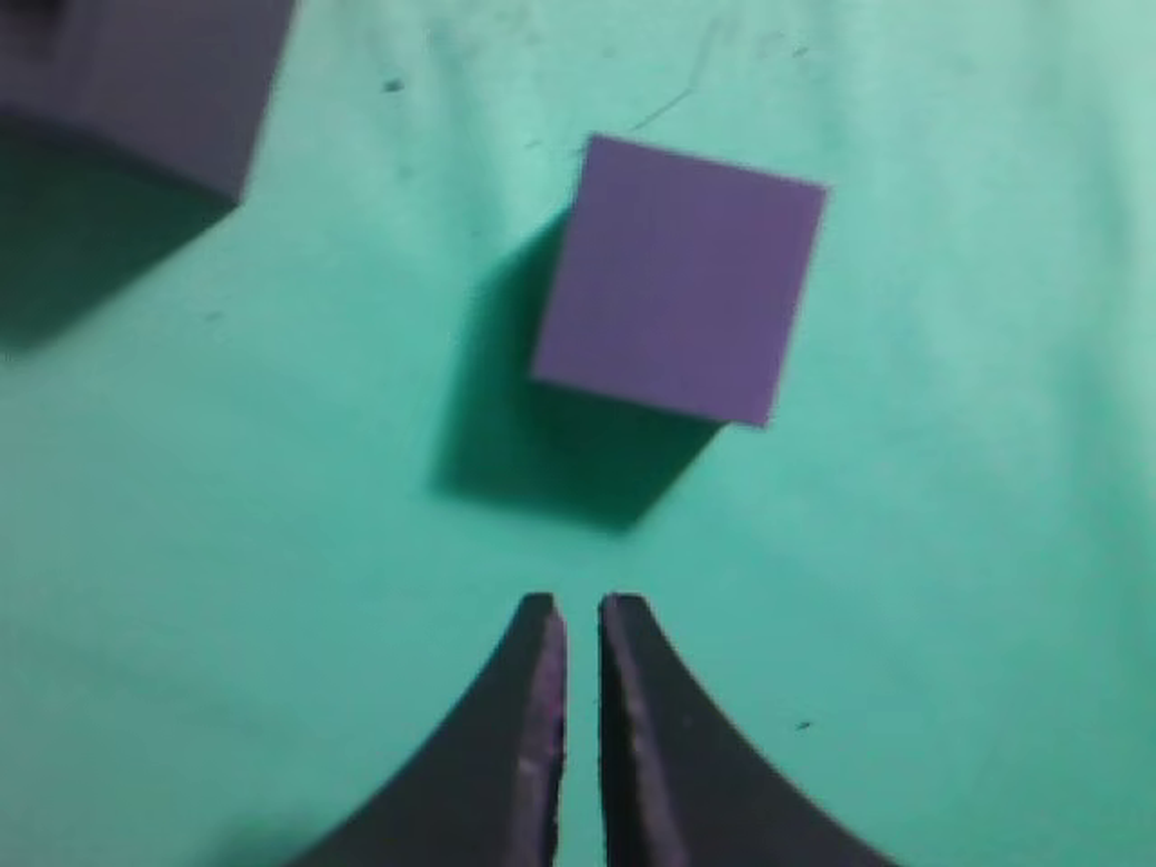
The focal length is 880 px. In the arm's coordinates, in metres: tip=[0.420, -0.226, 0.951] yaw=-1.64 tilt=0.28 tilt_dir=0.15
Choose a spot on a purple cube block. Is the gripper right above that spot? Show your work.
Purple cube block: pixel (681, 279)
Spot straight below the gripper: (593, 423)
Offset right in the image ≈ 0.020 m
Offset up in the image ≈ 0.040 m
Image right, in the arm's axes = (cos(yaw), sin(yaw)) = (cos(-1.64), sin(-1.64)) = (-0.069, -0.998)
Image up, in the arm's axes = (-sin(yaw), cos(yaw)) = (0.998, -0.069)
Move = offset right × image right + offset up × image up = 0.020 × (-0.069, -0.998) + 0.040 × (0.998, -0.069) = (0.039, -0.023) m
New position = tip + move = (0.420, -0.226) + (0.039, -0.023) = (0.459, -0.249) m
Distance to move = √(0.039² + (-0.023)²) = 0.045 m
Lined up (within 0.02 m)? 0.045 ≥ 0.02, so no
